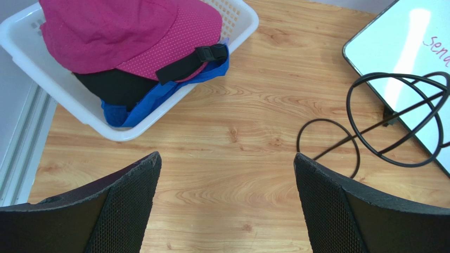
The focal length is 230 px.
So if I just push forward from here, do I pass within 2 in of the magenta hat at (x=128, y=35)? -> No.
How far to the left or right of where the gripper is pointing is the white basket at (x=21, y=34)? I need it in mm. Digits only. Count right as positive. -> -310
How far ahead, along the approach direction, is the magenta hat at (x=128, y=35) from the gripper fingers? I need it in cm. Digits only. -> 19.8
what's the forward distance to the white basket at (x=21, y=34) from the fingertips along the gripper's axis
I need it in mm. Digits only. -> 239
